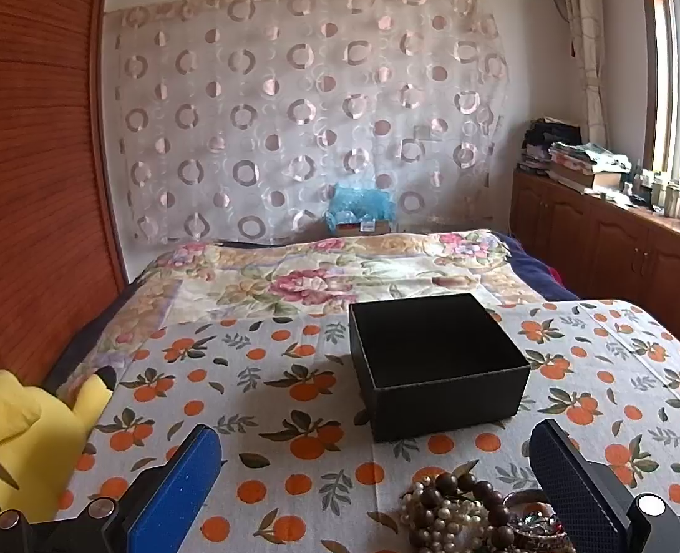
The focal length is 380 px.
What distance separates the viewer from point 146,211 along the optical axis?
206.5cm

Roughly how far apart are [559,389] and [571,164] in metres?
1.76

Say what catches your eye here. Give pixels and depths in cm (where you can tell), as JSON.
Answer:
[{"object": "open black box", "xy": [433, 362], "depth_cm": 35.3}, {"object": "floral quilt", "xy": [339, 274], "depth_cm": 130.3}, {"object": "yellow plush toy", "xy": [12, 455]}]

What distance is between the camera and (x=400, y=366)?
0.35m

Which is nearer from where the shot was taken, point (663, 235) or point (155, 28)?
point (663, 235)

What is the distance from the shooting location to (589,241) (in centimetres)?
155.8

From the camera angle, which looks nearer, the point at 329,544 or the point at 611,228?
the point at 329,544

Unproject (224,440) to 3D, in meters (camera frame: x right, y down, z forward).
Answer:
(-0.097, 0.131, 0.283)

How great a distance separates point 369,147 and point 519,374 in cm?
202.2

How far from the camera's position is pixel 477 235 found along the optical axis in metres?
1.55

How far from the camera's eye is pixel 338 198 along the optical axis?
219.0 centimetres

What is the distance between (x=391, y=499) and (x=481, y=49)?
7.740 feet

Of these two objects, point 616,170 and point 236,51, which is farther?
point 236,51

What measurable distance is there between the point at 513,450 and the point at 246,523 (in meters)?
0.21

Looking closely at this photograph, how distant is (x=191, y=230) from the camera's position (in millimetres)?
2152

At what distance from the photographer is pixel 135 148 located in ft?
6.29

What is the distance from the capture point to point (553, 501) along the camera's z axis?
7.8 cm

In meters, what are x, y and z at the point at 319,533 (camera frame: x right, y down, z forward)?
(-0.017, 0.163, 0.206)
